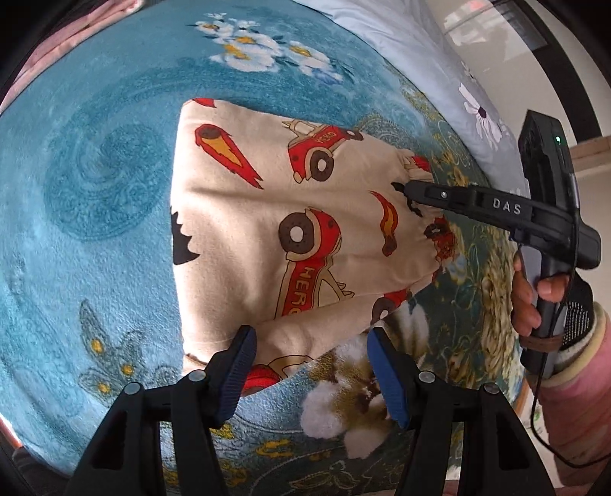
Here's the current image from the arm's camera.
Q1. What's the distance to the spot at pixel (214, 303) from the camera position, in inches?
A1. Around 4.3 inches.

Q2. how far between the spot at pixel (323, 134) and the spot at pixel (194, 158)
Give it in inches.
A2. My estimate is 4.0 inches.

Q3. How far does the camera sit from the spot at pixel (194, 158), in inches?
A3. Close to 4.6 inches.

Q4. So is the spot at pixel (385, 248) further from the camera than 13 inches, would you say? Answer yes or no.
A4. no

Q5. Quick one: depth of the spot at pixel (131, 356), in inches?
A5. About 4.3 inches from the camera.

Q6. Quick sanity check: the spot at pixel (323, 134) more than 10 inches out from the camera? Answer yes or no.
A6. no

